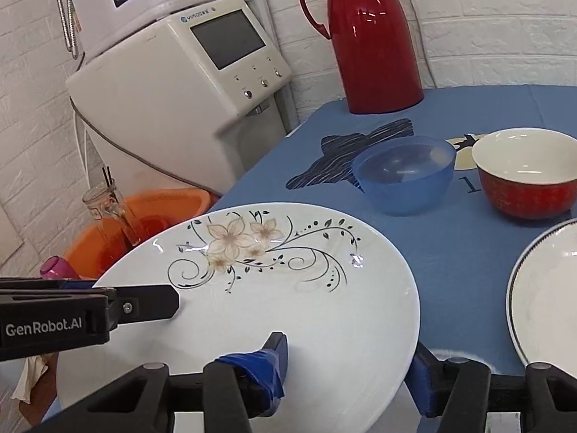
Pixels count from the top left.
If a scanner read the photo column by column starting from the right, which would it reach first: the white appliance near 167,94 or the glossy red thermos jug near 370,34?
the glossy red thermos jug

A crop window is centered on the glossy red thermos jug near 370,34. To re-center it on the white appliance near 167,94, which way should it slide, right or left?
left

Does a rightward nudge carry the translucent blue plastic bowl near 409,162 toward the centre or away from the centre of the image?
away from the centre

